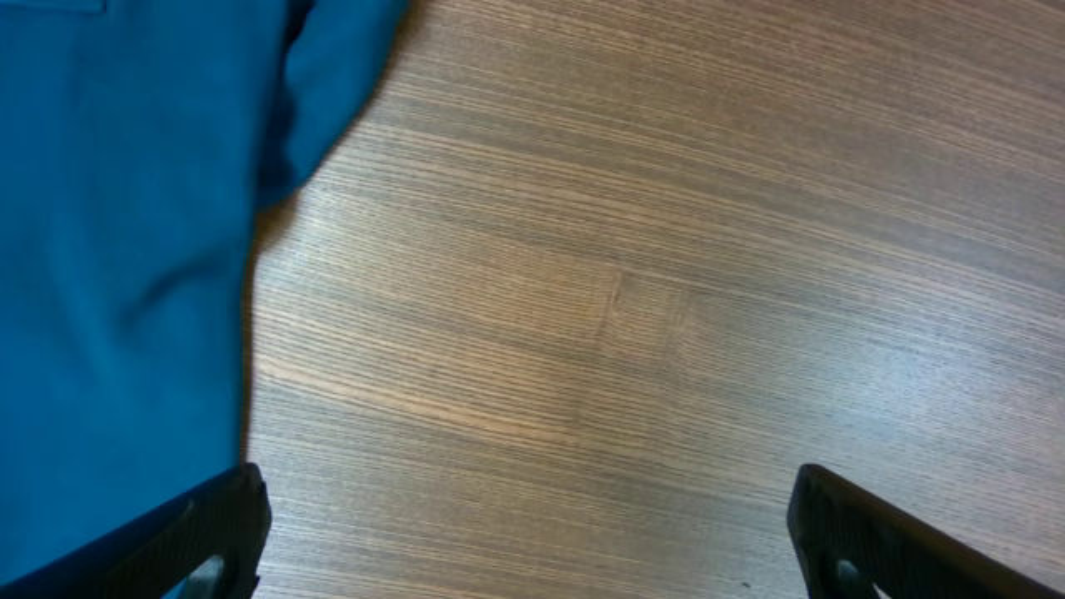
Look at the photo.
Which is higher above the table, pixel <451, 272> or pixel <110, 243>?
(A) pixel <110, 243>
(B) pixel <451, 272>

(A)

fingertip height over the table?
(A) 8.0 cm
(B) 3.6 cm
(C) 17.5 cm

(C)

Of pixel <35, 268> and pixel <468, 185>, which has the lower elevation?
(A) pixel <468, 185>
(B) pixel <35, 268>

(A)

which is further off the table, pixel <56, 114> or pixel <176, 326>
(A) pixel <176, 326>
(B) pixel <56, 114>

(B)

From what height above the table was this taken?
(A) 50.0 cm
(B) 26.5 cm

(B)

